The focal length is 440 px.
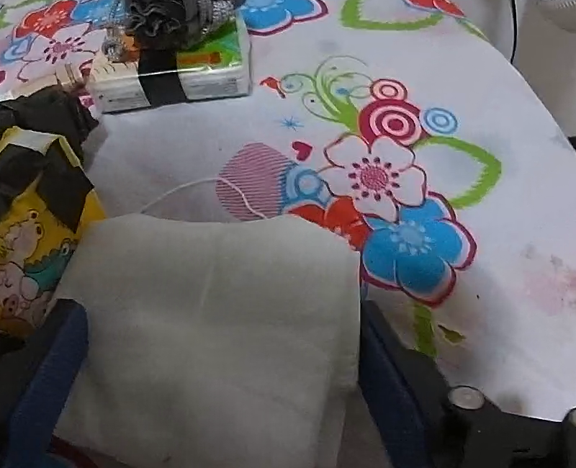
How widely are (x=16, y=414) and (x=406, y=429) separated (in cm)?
7.3

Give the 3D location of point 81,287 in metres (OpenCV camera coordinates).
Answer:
(-0.059, 0.016, 0.118)

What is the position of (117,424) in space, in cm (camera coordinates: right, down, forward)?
(-4.1, 5.0, 10.0)

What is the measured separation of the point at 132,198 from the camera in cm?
16.0

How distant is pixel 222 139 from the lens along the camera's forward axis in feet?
0.579

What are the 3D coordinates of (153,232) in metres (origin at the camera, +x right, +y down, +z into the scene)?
(-0.038, 0.000, 0.123)

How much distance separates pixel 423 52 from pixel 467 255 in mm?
120

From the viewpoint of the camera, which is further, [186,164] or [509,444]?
[186,164]

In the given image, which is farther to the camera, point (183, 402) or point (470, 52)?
point (470, 52)

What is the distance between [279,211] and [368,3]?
16.8 cm

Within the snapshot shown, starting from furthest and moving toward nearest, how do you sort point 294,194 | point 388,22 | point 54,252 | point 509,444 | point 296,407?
point 388,22, point 294,194, point 54,252, point 296,407, point 509,444

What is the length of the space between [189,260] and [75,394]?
0.049m

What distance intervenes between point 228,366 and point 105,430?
0.038 m

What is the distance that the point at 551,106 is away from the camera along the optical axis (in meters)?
0.924

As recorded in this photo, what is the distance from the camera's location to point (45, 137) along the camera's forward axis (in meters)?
0.119

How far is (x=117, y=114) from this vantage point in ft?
0.625

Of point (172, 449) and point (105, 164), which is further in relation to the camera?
point (105, 164)

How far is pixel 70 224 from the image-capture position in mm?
128

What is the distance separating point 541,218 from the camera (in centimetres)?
14.6

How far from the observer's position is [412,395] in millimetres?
82

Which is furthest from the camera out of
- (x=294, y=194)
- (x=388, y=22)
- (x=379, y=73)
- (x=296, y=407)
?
(x=388, y=22)

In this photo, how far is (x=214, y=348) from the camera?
10.3 cm
